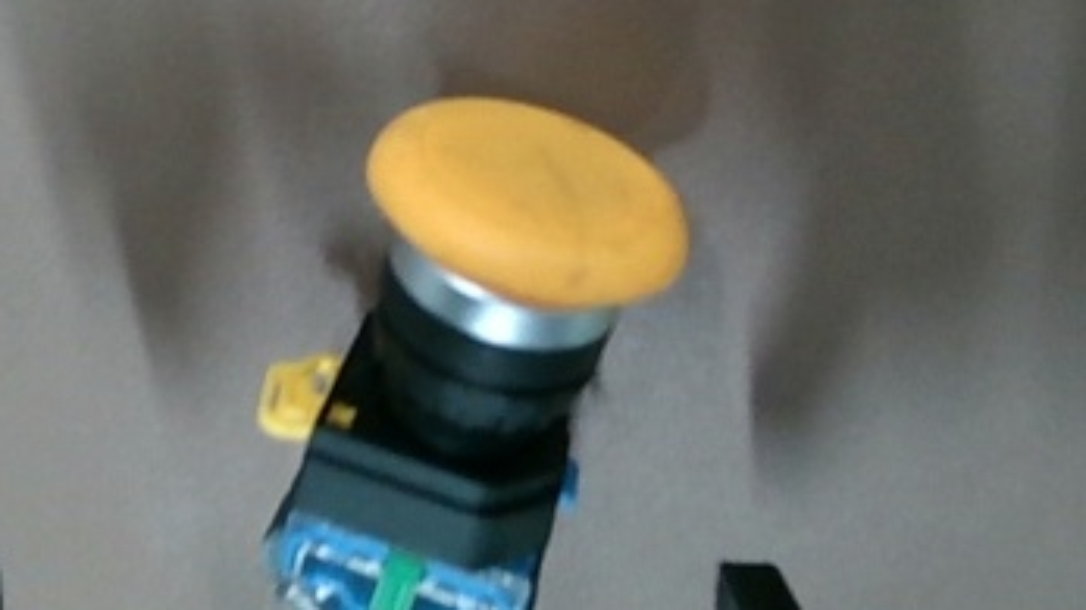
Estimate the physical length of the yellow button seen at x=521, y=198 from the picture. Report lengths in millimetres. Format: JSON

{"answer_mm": 37}

